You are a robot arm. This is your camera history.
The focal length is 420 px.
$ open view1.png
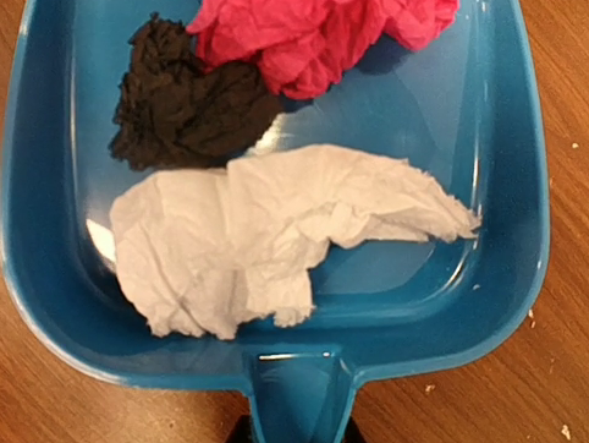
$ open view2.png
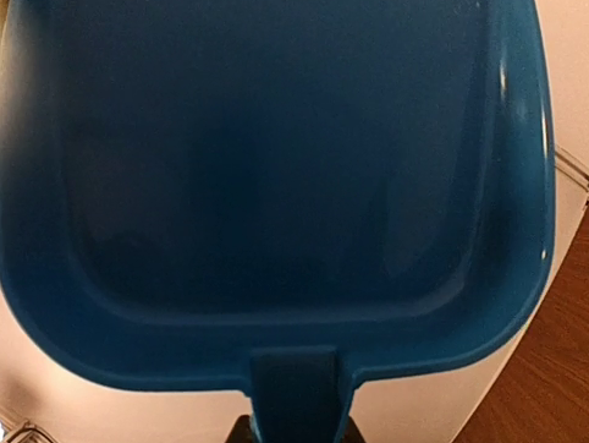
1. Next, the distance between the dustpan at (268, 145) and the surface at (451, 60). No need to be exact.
~5 cm
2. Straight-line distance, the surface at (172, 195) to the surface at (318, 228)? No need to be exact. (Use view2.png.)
~3 cm
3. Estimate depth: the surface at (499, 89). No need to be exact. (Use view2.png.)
10 cm.
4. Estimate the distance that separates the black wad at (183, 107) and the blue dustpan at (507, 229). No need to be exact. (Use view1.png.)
I'd say 8 cm.
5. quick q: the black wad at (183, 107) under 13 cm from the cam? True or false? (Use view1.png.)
True.
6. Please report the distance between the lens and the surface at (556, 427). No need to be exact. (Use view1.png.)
Approximately 14 cm.
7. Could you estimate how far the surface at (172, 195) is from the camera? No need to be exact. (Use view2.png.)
9 cm or so.
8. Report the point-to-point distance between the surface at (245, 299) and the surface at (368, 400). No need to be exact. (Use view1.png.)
Approximately 8 cm.
